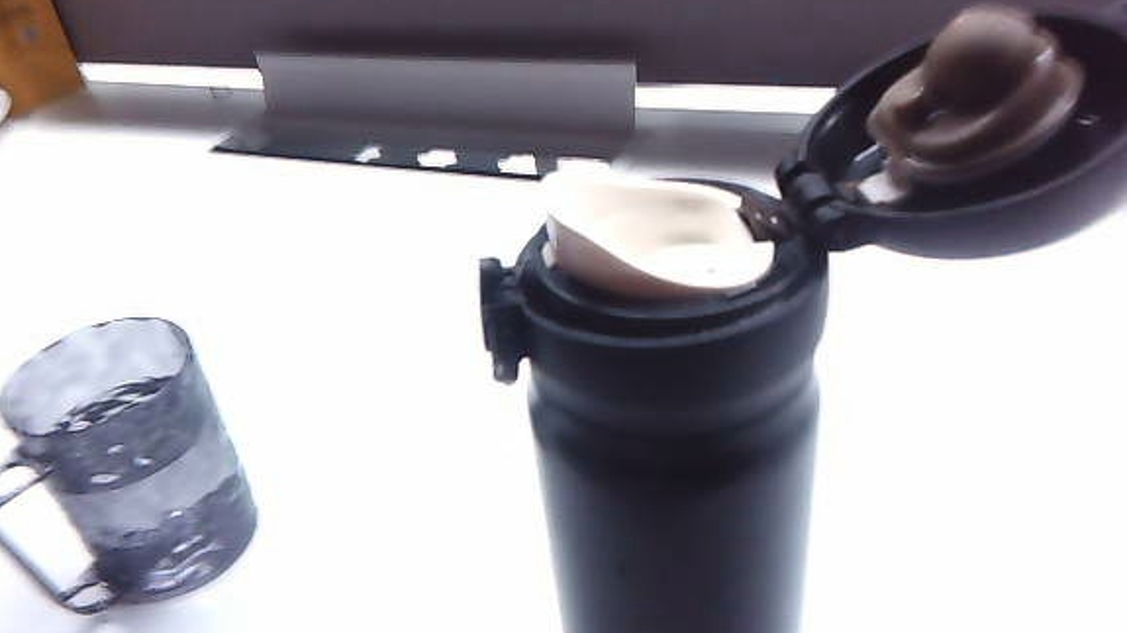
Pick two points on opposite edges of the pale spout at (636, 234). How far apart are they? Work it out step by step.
True size ≈ 4.2 cm
Edges: (546, 219), (770, 258)
Size in pixels = √((770 - 546)² + (258 - 219)²) = 227 px
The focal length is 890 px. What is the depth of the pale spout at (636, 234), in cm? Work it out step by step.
Distance from the camera = focal length × true size / size in pixels = 890 × 4.2 / 227 = 16.5 cm
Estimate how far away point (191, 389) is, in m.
0.354
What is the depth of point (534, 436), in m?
0.187
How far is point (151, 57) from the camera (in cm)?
93.3
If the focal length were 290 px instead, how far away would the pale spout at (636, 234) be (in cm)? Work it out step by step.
Distance from the camera = focal length × true size / size in pixels = 290 × 4.2 / 227 = 5.4 cm
